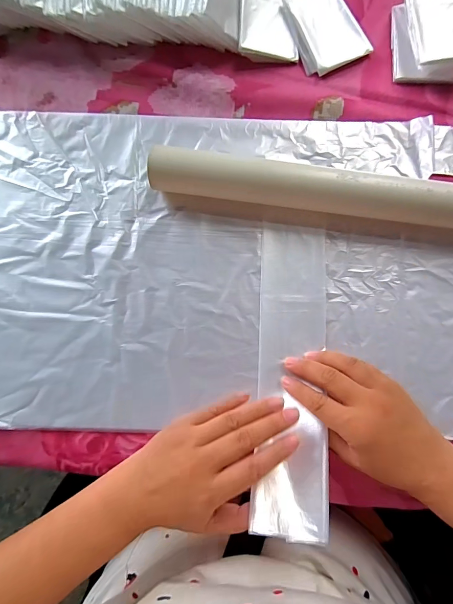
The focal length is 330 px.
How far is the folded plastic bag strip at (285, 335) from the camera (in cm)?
28.9
